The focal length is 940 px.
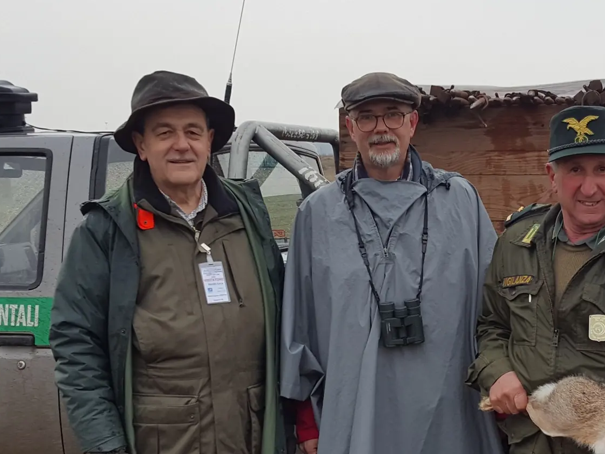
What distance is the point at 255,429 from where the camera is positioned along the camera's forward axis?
9.41 feet

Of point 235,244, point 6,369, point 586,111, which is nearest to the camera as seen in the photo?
point 586,111

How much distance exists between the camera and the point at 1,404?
3.88 m

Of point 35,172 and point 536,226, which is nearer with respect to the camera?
point 536,226

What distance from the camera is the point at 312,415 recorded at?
2990mm

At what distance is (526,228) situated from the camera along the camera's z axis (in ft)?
8.86

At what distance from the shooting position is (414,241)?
287cm

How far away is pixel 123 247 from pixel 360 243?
70cm

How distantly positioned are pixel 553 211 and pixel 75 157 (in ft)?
7.08

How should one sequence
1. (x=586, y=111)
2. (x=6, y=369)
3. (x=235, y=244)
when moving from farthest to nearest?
(x=6, y=369) > (x=235, y=244) > (x=586, y=111)

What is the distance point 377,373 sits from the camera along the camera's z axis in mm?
2808

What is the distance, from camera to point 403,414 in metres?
2.79

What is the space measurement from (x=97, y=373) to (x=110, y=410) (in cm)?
11

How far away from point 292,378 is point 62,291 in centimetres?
71

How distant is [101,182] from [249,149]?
808mm

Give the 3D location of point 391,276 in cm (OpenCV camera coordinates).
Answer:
(27, 15, 283)

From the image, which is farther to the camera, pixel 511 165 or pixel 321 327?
pixel 511 165

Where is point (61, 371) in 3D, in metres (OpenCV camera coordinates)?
(-0.68, 0.41, 2.76)

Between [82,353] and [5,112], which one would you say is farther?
[5,112]

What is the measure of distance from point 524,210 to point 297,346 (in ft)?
2.67

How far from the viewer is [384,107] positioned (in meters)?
2.88

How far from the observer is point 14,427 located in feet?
12.7

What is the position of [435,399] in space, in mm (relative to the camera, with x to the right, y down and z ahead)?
(399, 519, 2764)
